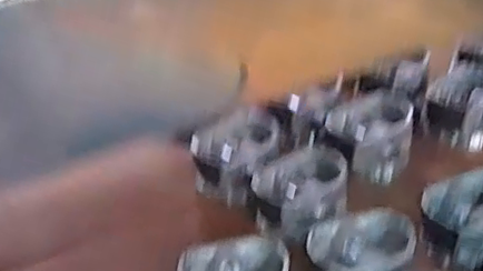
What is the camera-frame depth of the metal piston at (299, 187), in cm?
57.3
